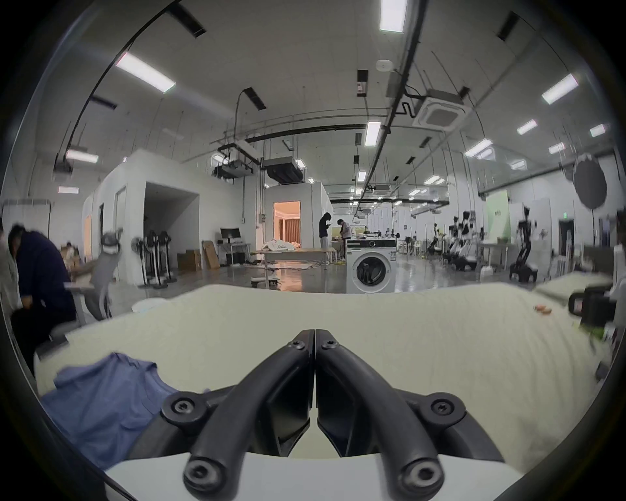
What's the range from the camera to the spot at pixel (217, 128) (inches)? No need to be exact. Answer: 214 in
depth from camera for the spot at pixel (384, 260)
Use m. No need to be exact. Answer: 2.03 m
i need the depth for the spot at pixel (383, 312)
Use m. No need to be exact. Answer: 0.68 m
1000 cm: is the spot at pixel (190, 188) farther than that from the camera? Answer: No
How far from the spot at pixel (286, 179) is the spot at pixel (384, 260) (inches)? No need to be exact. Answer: 222 in
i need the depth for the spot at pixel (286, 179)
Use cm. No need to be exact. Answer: 658 cm
